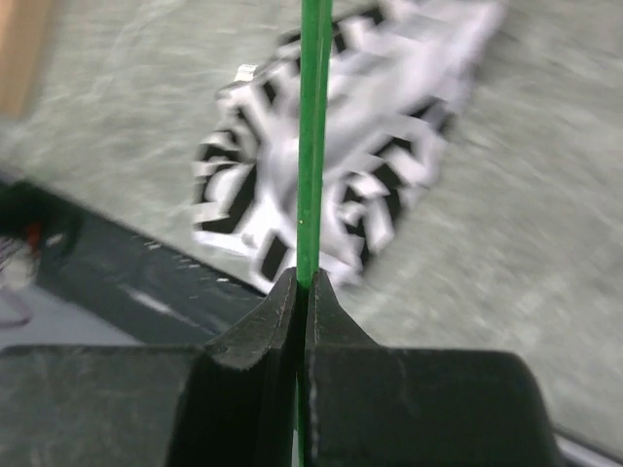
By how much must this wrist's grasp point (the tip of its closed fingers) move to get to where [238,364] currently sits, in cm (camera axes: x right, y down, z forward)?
(-0.4, -0.3, -10.6)

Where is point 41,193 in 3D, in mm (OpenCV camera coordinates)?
(-361, -50, 491)

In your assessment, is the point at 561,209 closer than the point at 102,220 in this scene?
Yes

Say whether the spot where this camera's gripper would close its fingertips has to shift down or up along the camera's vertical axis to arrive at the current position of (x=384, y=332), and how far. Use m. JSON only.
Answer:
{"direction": "down", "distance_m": 0.077}

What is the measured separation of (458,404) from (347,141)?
0.907ft

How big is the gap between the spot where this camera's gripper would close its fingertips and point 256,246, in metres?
0.156

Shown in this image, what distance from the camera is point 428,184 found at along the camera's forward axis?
0.345 metres

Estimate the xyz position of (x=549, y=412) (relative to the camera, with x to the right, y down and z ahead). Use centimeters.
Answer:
(19.7, 15.4, 32.3)

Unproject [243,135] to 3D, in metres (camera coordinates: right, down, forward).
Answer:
(-0.076, -0.097, 0.386)

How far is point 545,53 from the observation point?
1.022 feet

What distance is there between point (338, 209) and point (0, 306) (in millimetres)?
518

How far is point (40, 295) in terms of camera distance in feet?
1.639

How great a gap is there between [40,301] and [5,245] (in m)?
0.093

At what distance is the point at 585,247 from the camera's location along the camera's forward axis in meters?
0.309

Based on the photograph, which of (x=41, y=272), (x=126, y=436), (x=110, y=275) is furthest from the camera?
(x=41, y=272)

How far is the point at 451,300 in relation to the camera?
34.3cm

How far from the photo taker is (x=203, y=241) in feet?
1.184

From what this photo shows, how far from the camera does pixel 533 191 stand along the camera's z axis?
31.9cm

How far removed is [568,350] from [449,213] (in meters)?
0.150

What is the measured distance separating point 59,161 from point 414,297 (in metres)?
0.464

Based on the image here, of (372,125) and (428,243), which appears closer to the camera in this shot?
(372,125)

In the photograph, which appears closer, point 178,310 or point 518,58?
point 518,58

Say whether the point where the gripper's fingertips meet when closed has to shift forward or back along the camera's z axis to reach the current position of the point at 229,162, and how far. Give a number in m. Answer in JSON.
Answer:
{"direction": "forward", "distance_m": 0.178}

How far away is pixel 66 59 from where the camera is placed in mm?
472

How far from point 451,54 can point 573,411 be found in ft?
1.010

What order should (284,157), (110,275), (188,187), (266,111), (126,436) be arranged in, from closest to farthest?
(126,436), (284,157), (266,111), (188,187), (110,275)

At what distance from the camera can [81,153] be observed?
47.2 centimetres
